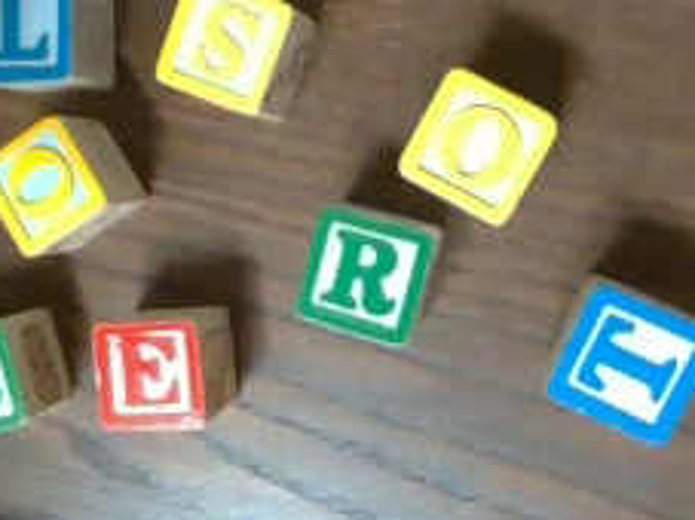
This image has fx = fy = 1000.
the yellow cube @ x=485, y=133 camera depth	0.240 metres.
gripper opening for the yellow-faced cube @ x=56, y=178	0.038 metres.
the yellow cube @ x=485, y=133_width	0.030 metres.
